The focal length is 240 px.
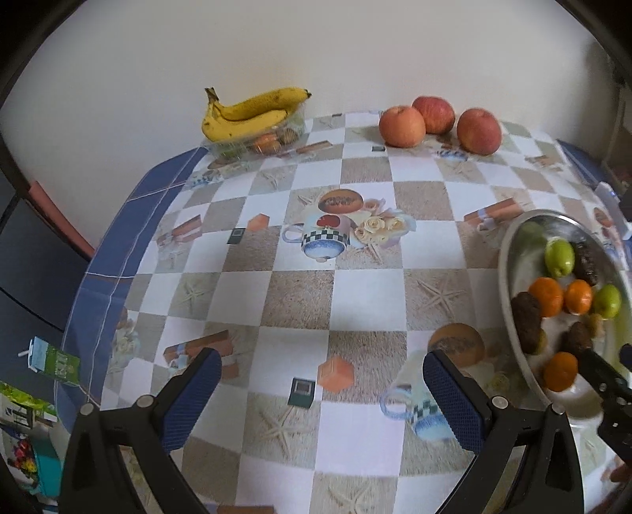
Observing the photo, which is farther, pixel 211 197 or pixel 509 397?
pixel 211 197

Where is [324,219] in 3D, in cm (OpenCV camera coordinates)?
(0.5, -6.7, 27.3)

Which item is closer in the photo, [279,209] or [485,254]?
[485,254]

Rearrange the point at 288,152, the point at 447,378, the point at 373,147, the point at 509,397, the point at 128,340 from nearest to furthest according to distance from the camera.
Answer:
the point at 447,378 → the point at 509,397 → the point at 128,340 → the point at 373,147 → the point at 288,152

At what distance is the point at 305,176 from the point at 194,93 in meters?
0.386

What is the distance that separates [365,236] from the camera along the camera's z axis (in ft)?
0.821

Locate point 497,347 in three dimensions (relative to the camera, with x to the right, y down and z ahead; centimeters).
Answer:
(15.6, 6.1, 16.4)

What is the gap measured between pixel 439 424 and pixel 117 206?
1.099 meters

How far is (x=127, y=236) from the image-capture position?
37.8 cm

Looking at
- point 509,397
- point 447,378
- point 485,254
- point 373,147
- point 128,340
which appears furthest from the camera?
point 373,147

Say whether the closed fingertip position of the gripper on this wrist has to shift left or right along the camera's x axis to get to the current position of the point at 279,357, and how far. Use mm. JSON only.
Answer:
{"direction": "left", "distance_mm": 36}

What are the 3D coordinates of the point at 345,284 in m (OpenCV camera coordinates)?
(0.024, 0.006, 0.228)

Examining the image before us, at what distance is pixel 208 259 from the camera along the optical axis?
28.2cm

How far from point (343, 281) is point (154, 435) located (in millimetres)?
200

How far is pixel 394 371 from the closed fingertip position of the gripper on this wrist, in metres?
0.087

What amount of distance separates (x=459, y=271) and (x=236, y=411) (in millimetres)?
245

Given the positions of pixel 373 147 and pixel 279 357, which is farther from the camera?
pixel 373 147

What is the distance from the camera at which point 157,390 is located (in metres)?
0.206

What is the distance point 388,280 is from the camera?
0.721 ft

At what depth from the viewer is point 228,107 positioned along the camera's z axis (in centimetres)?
35.5

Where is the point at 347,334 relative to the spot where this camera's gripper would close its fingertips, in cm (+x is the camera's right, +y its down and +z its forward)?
(2.4, 1.4, 7.2)

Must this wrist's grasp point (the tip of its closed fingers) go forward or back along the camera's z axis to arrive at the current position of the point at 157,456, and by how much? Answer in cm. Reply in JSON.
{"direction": "back", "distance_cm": 9.1}

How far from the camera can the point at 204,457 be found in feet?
0.535

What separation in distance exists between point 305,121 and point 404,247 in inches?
14.61

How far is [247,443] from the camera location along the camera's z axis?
0.168 m

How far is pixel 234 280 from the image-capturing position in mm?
257

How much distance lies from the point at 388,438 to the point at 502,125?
56.3 centimetres
